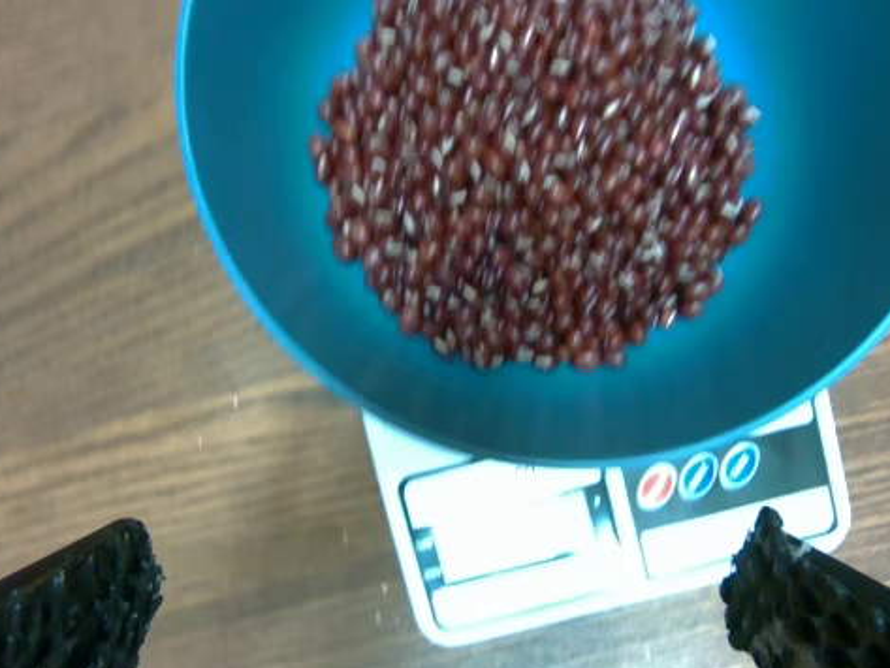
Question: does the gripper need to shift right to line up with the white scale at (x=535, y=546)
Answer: yes

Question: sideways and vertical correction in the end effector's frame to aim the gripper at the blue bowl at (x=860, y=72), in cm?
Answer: Go 10.1 cm right and 6.6 cm up.

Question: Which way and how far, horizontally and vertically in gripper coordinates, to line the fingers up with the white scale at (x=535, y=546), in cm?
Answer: Move 2.8 cm right and 8.2 cm down.

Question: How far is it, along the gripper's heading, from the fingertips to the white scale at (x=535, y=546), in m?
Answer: 0.085 m.

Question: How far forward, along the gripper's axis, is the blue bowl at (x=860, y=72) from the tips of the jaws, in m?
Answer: 0.094 m.

